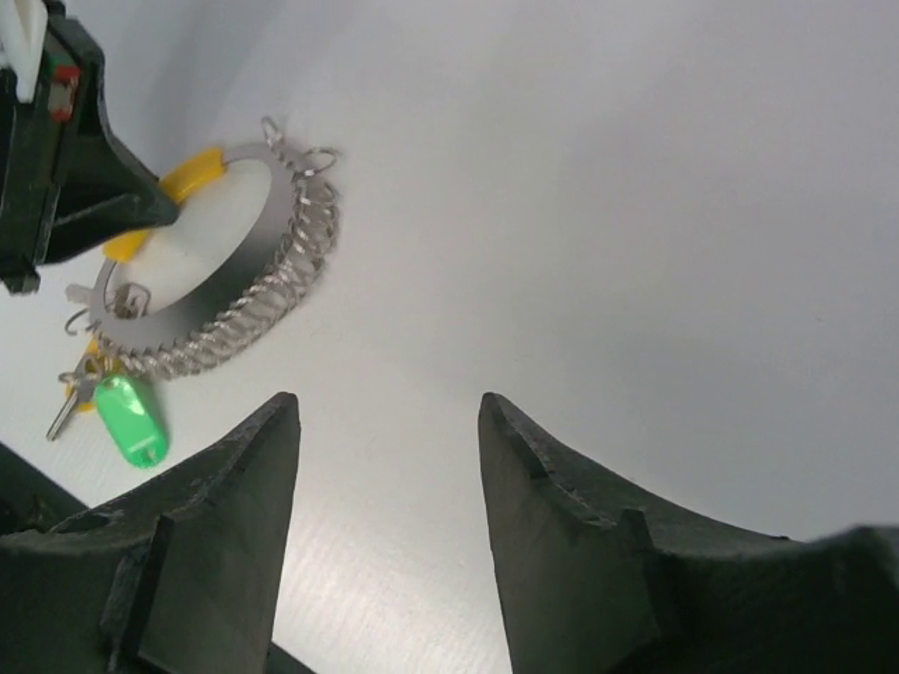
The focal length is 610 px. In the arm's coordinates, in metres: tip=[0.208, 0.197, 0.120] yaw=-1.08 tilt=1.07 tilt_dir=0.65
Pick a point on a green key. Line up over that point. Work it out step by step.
Green key: pixel (122, 399)
Where the gripper would land: (459, 417)
Offset right in the picture ≈ -0.164 m
Offset up in the picture ≈ 0.008 m
Picture right, in the arm's axes = (cos(yaw), sin(yaw)) = (cos(-1.08), sin(-1.08)) = (0.471, -0.882)
Picture up, in the arm's axes = (-sin(yaw), cos(yaw)) = (0.882, 0.471)
Move = offset right × picture right + offset up × picture up = -0.164 × (0.471, -0.882) + 0.008 × (0.882, 0.471) = (-0.070, 0.148) m
Target = tip + move = (0.208, 0.197) + (-0.070, 0.148) = (0.138, 0.345) m
Length of the move = √((-0.070)² + 0.148²) = 0.164 m
Lined up before moving (within 0.02 m)? 0.164 ≥ 0.02, so no
